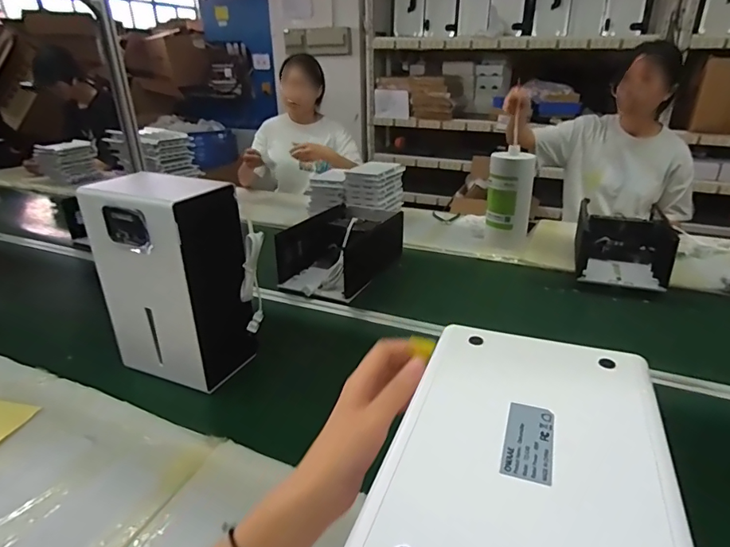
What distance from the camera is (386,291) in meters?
1.199

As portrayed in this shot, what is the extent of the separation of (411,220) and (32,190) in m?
1.982

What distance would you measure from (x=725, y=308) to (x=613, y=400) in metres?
1.224

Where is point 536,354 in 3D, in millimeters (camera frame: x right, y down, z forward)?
(117, 54, 304)

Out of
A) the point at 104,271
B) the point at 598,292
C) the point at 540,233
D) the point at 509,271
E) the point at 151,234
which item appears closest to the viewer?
the point at 151,234

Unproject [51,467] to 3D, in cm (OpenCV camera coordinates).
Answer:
(-44.0, 27.4, 68.1)

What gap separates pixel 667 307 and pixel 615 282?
5.34 inches

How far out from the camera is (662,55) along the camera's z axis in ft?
4.465

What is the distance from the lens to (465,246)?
4.591 ft

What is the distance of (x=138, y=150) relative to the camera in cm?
186.4

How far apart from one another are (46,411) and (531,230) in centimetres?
137.0

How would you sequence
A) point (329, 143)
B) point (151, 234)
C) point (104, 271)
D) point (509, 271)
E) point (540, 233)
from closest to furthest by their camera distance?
1. point (151, 234)
2. point (104, 271)
3. point (509, 271)
4. point (540, 233)
5. point (329, 143)

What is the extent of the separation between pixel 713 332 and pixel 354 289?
0.960m

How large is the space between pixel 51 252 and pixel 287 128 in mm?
1050

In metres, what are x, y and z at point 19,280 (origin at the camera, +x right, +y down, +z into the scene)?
(-1.039, 0.020, 1.465)

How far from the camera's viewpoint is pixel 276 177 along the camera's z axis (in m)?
2.139

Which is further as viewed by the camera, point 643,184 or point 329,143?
point 329,143

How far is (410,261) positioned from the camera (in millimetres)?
1336

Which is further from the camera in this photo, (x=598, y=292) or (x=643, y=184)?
(x=643, y=184)

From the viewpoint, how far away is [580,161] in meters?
1.647

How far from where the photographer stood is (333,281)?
3.893 feet

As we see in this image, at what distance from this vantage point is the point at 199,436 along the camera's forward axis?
2.344 feet

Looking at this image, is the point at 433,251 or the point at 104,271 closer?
the point at 104,271
